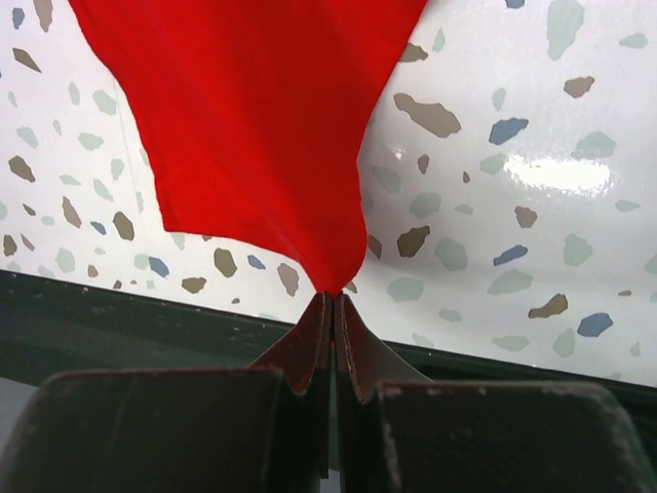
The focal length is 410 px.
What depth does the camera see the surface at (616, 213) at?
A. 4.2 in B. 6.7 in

B

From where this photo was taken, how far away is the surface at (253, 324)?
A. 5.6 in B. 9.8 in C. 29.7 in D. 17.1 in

B

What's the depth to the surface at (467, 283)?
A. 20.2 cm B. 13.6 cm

A

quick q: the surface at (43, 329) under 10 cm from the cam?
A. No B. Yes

A

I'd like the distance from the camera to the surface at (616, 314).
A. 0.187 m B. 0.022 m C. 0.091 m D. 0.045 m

A

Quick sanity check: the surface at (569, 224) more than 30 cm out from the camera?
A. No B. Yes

A

